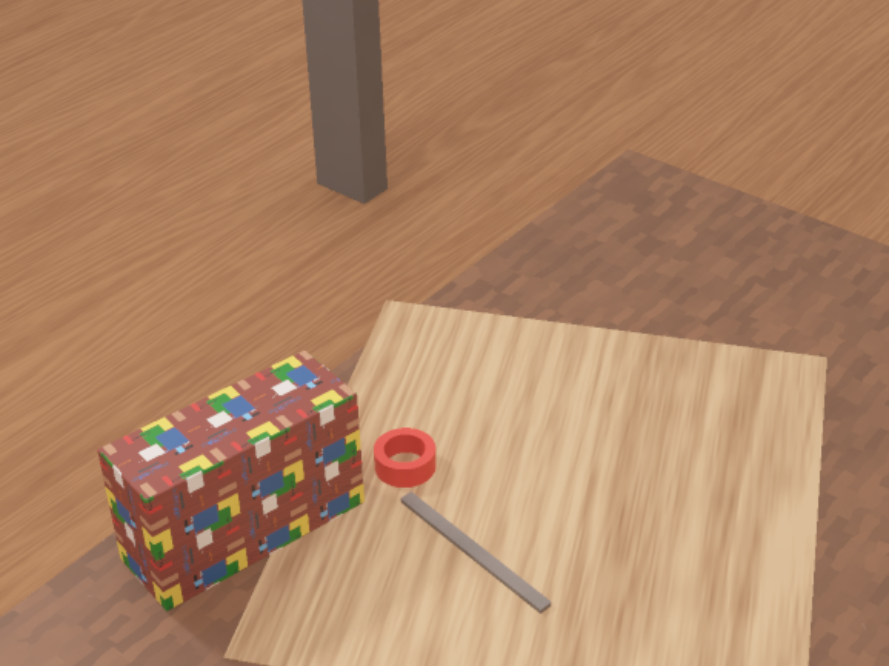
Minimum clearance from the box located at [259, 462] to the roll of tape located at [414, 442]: 24 mm
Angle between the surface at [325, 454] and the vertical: 0 deg
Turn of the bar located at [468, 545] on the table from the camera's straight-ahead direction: 41 deg
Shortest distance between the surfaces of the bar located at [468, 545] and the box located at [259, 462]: 27 mm
